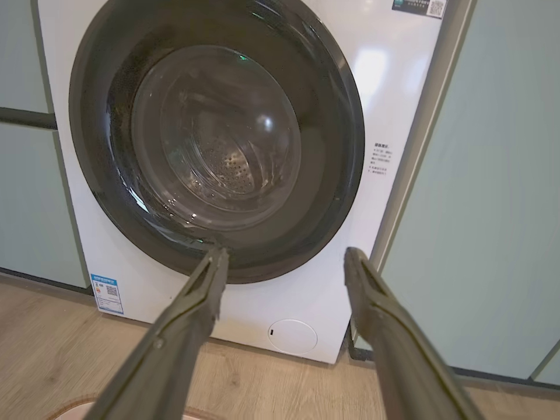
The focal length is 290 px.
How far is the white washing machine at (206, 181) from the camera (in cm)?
54.8
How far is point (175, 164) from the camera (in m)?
0.544
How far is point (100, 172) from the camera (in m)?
0.520
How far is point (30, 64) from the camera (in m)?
0.486
